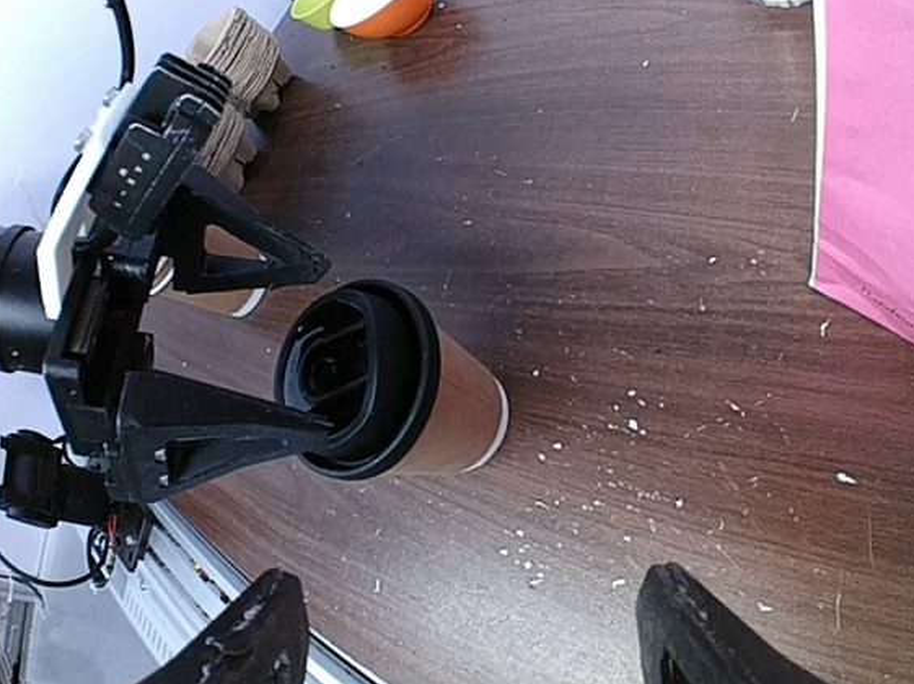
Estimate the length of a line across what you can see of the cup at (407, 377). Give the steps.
Actual span ≈ 10.3 cm
Opposite edges: (275, 386), (488, 372)
Apparent span = sqrt((488 - 275)^2 + (386 - 372)^2) = 213 px
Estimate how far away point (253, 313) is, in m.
0.457
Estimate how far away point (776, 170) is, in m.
0.253
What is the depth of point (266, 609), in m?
0.076
